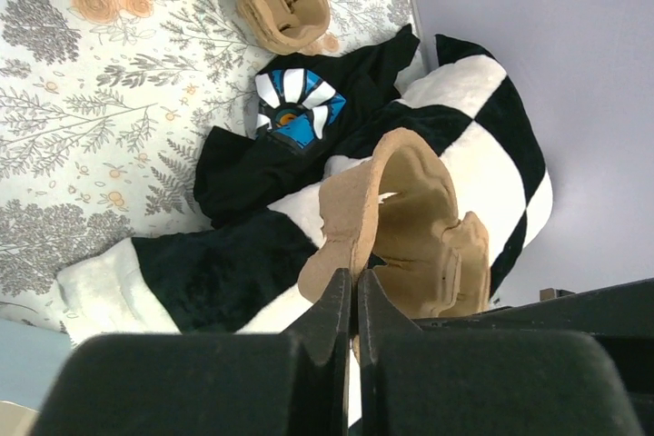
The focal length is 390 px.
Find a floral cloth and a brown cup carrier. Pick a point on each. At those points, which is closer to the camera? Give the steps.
Floral cloth: at (111, 76), depth ≈ 41.0 cm
Brown cup carrier: at (288, 22), depth ≈ 50.1 cm
Compare the depths: 41.0 < 50.1
Answer: floral cloth
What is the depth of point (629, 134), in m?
0.592
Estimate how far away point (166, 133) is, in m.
0.444
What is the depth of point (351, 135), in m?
0.529
